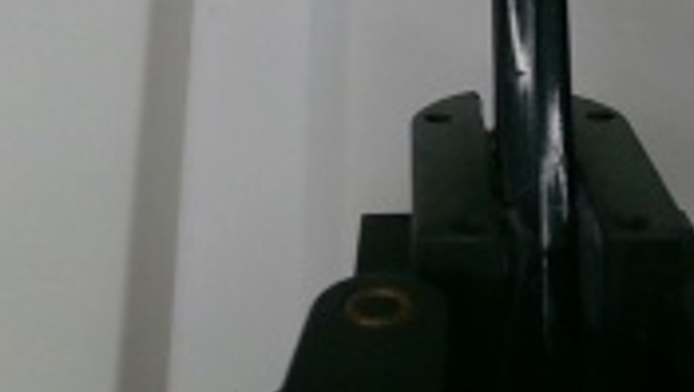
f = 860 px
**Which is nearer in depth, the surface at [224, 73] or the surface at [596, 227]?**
Of the surface at [224, 73] and the surface at [596, 227], the one in front from the camera's view is the surface at [596, 227].

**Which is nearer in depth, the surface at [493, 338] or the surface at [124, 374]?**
Of the surface at [493, 338] and the surface at [124, 374], the one in front from the camera's view is the surface at [493, 338].

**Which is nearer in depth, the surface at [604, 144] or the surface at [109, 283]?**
Of the surface at [604, 144] and the surface at [109, 283], the one in front from the camera's view is the surface at [604, 144].

